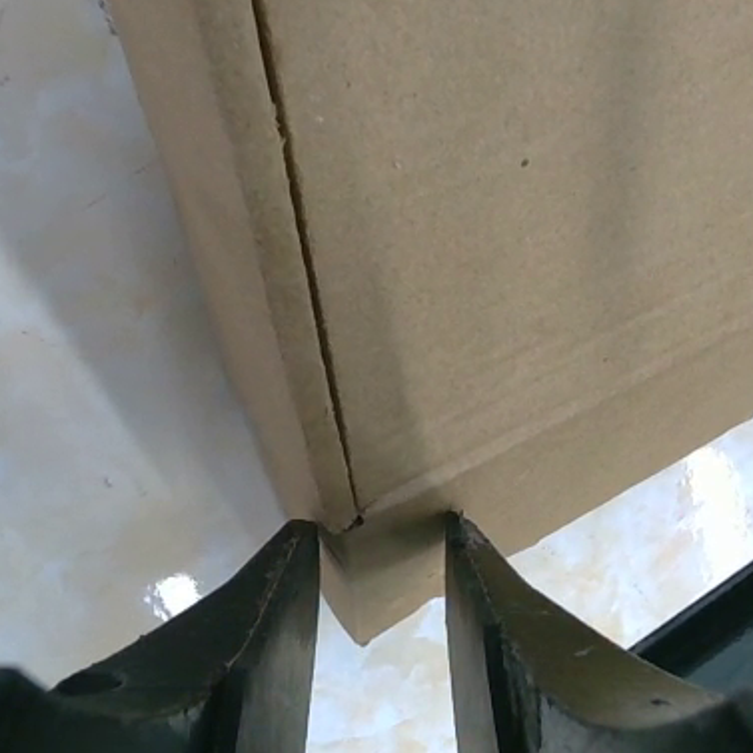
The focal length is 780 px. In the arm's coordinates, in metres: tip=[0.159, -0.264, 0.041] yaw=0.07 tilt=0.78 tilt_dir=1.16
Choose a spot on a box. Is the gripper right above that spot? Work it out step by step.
Box: pixel (534, 218)
Spot straight below the gripper: (378, 539)
Error right in the picture ≈ 0.011 m
Error up in the picture ≈ 0.056 m
Picture right, in the arm's axes = (cos(yaw), sin(yaw)) = (cos(0.07), sin(0.07)) = (0.998, 0.070)
Picture up, in the arm's axes = (-sin(yaw), cos(yaw)) = (-0.070, 0.998)
Move = error right * picture right + error up * picture up = 0.011 * (0.998, 0.070) + 0.056 * (-0.070, 0.998) = (0.007, 0.057) m
New position = tip + move = (0.159, -0.264) + (0.007, 0.057) = (0.166, -0.207) m
Distance to move = sqrt(0.007^2 + 0.057^2) = 0.057 m
Lined up (within 0.02 m)? 0.057 >= 0.02, so no
